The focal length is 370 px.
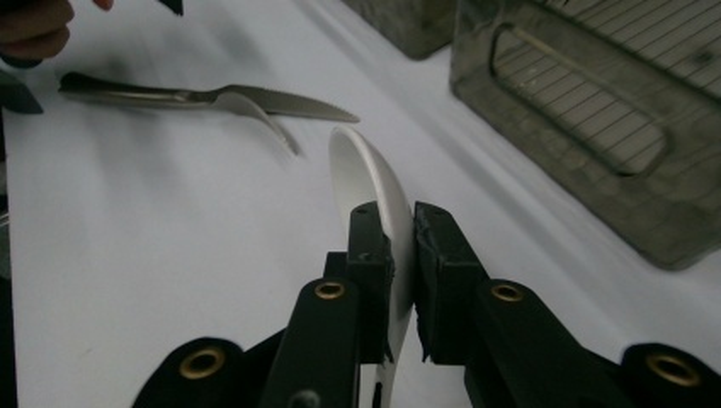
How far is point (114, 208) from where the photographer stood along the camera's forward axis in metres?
0.214

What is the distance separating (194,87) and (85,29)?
0.498 ft

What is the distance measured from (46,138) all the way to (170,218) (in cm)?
13.4

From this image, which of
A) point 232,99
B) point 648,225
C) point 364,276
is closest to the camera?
point 364,276

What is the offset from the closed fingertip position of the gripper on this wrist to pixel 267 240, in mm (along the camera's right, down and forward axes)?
(-56, 12, 77)

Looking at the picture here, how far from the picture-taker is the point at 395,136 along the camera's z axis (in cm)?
21.3

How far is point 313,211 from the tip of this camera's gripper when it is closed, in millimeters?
89

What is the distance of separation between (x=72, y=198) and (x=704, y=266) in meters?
0.328

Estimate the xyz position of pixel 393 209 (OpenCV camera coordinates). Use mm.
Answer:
(8, 1, 91)

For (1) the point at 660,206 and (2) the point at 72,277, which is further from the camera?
(2) the point at 72,277

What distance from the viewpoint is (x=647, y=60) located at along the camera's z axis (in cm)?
11.5

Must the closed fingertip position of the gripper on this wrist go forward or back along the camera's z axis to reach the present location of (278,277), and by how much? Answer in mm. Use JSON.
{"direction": "forward", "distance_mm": 65}

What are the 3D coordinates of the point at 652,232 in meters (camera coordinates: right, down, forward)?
(0.118, 0.011, 0.148)

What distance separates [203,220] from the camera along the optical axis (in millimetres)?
201

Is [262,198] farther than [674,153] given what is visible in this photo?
Yes

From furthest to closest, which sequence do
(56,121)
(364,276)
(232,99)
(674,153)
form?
(56,121) > (232,99) > (674,153) > (364,276)

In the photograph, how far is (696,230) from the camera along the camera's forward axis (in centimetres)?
13.2

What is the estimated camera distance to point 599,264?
0.524 ft

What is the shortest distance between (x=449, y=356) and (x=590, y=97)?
19.7cm

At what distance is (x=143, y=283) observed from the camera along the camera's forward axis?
18.6 cm

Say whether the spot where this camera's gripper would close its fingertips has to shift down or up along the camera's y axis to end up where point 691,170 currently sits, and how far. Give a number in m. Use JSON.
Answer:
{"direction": "up", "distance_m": 0.018}

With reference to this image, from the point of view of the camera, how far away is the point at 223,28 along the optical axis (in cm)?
29.6

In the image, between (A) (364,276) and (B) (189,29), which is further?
(B) (189,29)

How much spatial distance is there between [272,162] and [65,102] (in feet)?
0.601

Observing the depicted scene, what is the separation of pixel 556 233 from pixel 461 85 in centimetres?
9.6

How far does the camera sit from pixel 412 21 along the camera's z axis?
22.1 cm

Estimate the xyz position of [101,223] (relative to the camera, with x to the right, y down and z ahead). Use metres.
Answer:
(-0.148, 0.011, 0.210)
